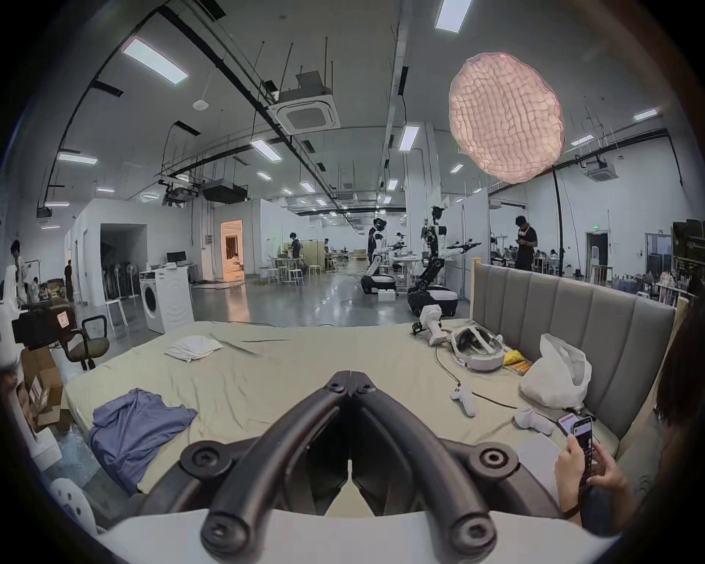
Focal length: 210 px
**Question:** How far is the spot at pixel (416, 108) from the spot at pixel (354, 267) in centimeters? Leave out the unit.
**Answer:** 593

**Question:** How far is the spot at pixel (281, 207) located from the spot at pixel (411, 108) in centimeters? Leave out the unit.
**Answer:** 603

**Question:** Checking: how far is the spot at pixel (329, 175) from the spot at pixel (240, 125) in centimeters? Leave out the unit.
**Answer:** 450

**Question:** So how much further back is the spot at pixel (354, 267) than the spot at pixel (240, 125), then in centimeters? Leave out the unit.
**Answer:** 309

**Question:** please estimate depth for the spot at pixel (416, 108)
I need it in centimeters. Leave out the unit.
**Answer:** 466

**Question:** How much distance separates the camera from the spot at pixel (281, 207) in centimeters? Leave out the unit.
**Answer:** 784

**Question:** checking depth order, the spot at pixel (329, 175) or the spot at pixel (242, 285) nearer the camera?
**Answer:** spot at pixel (242, 285)

**Question:** Tell me the distance from the camera to the spot at pixel (411, 108). I need it in centimeters. Leave out the unit.
**Answer:** 471

